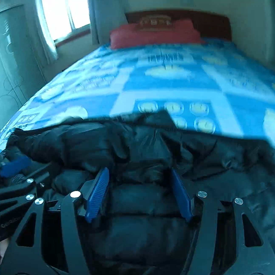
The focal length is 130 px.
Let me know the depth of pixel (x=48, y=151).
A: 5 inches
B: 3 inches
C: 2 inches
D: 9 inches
A
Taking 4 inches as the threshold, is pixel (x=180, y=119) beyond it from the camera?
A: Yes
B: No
A
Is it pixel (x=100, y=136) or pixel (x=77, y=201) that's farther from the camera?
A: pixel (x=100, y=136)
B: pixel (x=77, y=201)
A
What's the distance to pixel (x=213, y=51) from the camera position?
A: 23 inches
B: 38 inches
A
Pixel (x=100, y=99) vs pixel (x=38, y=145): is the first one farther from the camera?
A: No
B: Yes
B
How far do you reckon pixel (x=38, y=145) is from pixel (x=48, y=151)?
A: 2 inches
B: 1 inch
B
